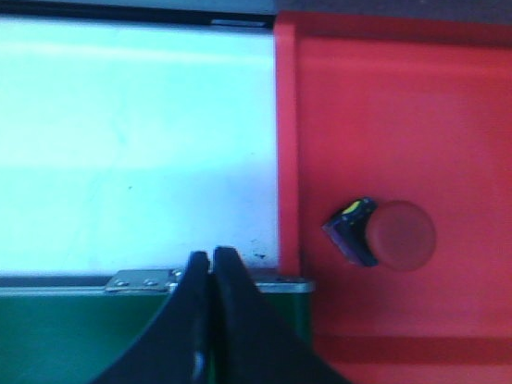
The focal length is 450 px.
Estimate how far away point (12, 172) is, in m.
0.308
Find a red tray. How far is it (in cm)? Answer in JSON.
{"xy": [395, 106], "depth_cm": 33.6}
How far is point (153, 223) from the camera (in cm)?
31.1
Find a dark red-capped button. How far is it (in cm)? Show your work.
Position in the image: (399, 228)
Edge pixels: (366, 235), (435, 235)
Size in pixels = 435 - 366 = 69 px
Real size ≈ 3.6 cm
Depth = focal length * real size / size in pixels = 450 * 3.6 / 69 = 23.5 cm
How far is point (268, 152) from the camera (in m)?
0.325
